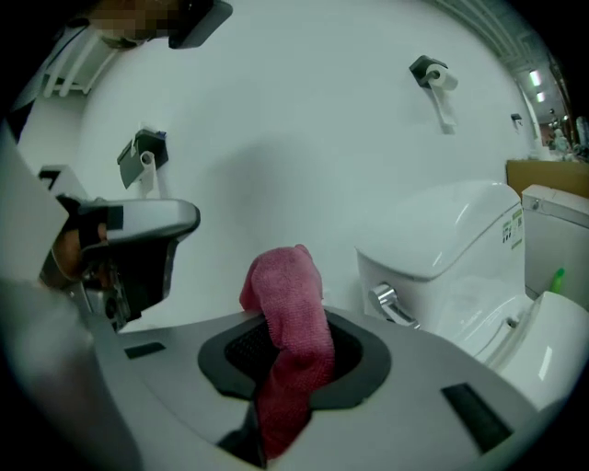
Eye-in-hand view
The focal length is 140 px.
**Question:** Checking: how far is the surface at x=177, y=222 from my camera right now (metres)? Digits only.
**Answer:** 0.094

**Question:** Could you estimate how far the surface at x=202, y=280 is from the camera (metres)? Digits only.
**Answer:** 0.425

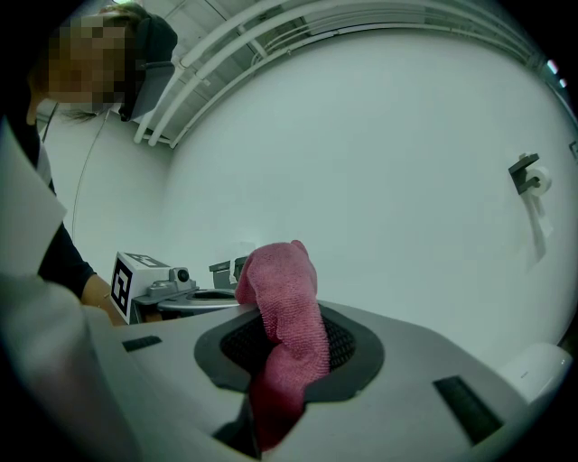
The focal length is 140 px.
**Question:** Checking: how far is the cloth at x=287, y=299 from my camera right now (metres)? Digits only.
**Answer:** 0.076

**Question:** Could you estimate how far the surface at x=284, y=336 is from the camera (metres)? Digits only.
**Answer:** 0.068

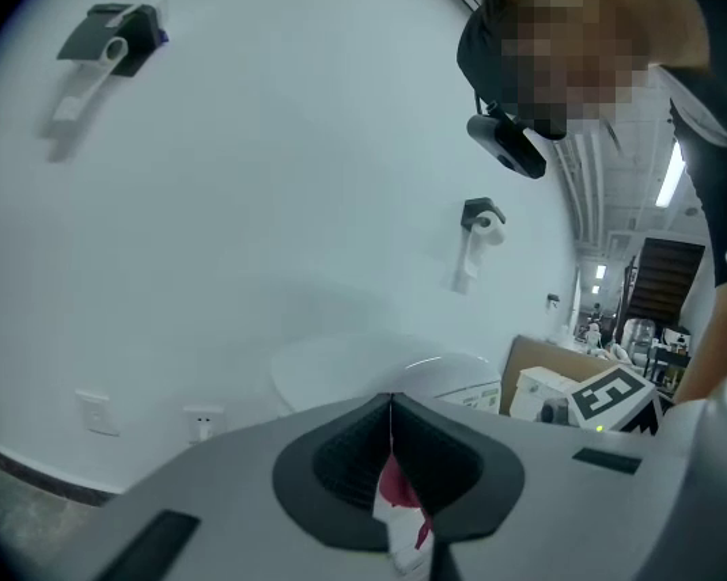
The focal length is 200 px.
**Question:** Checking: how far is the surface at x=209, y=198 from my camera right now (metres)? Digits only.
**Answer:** 0.304

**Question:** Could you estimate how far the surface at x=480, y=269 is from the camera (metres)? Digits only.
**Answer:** 0.751

